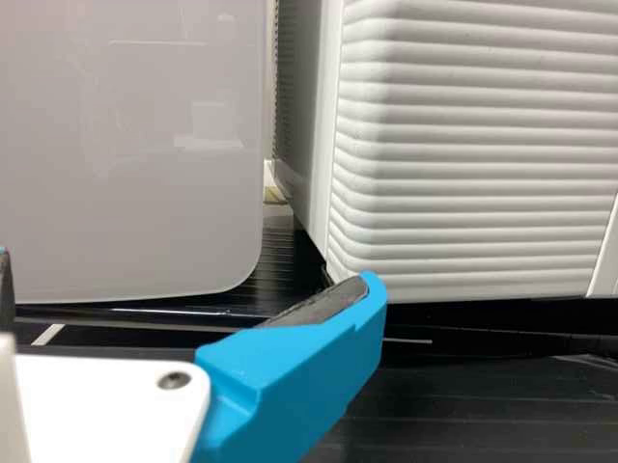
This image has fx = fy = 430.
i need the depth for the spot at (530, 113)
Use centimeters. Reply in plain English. Somewhere near 18.7cm.
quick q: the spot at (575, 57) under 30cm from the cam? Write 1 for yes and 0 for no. 1
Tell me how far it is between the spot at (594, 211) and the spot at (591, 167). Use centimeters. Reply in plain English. Straight line: 2.2cm.
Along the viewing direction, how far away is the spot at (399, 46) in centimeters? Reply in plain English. Looks like 17.8cm.
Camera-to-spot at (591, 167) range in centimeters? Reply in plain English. 19.5cm or so.
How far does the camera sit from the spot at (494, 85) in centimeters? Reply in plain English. The spot at (494, 85) sits about 18.4cm away.
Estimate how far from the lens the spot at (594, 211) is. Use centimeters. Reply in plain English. It's roughly 20.3cm from the lens.
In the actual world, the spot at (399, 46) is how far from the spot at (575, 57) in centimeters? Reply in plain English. I get 7.3cm.
